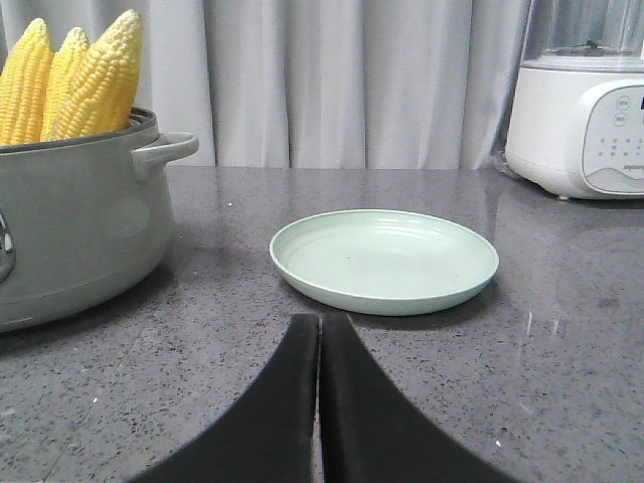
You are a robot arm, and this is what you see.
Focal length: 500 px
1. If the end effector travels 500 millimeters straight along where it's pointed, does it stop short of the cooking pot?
No.
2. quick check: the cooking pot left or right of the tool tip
Left, no doubt.
